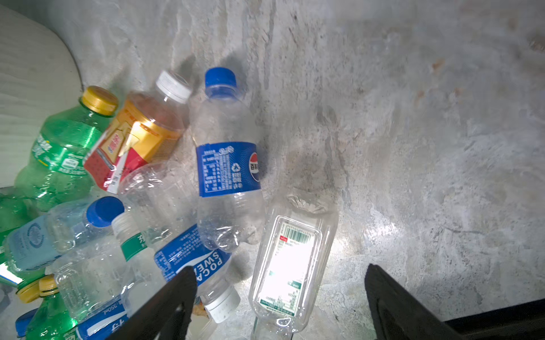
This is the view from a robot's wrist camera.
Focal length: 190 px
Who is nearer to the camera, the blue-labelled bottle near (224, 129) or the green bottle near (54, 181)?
The blue-labelled bottle.
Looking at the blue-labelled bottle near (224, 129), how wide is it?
0.054 meters.
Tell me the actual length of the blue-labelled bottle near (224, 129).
0.156 meters.
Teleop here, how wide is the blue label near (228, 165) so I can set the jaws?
0.053 meters.
